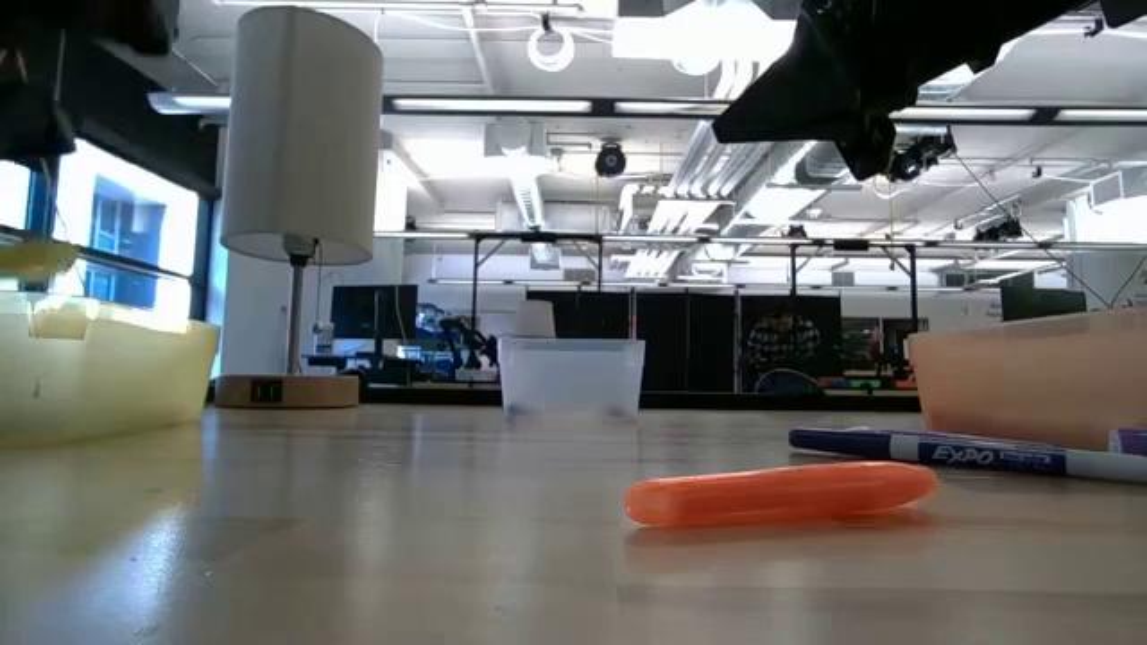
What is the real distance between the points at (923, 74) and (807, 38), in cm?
6.3
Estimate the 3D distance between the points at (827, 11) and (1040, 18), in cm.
10.5
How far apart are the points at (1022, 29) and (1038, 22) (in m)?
0.008
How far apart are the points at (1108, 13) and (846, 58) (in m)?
0.149
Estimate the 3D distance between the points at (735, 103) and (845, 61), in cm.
6.4
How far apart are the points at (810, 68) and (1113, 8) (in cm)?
15.2
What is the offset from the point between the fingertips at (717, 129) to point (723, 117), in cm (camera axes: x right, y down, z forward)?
0.2, -0.6, -0.5
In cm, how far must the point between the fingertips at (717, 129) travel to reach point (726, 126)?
0.8
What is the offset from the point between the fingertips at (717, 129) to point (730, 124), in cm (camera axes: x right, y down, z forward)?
0.5, 0.0, -0.9
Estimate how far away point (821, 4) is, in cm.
36.5
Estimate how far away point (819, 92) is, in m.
0.308
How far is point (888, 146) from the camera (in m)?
0.362
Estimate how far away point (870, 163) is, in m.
0.377
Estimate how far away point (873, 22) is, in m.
0.257
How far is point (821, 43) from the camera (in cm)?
30.8
